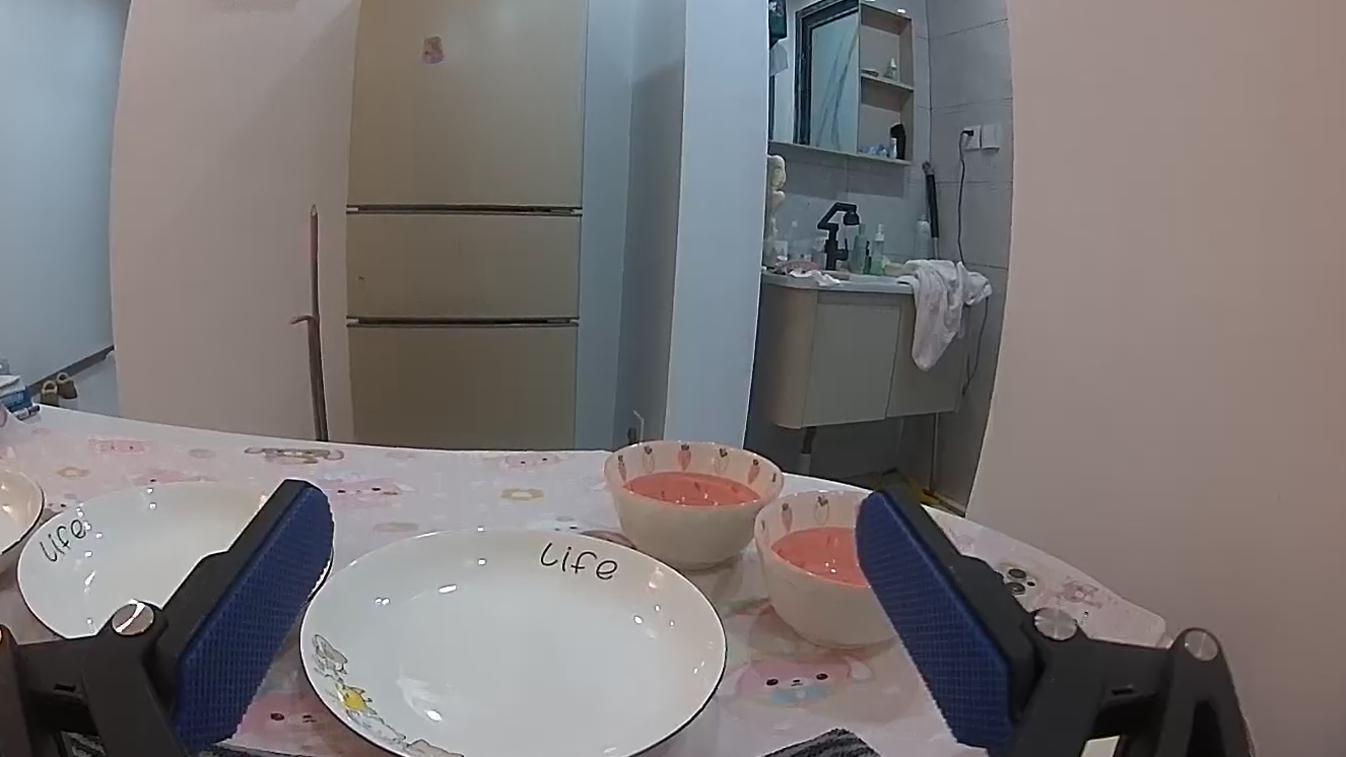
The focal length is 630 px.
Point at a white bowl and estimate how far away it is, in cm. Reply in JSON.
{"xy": [831, 611], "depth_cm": 26.8}
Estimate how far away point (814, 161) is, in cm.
203.6
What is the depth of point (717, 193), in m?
1.523
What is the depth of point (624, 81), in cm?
189.8
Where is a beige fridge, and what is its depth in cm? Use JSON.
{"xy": [470, 52], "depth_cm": 128.3}
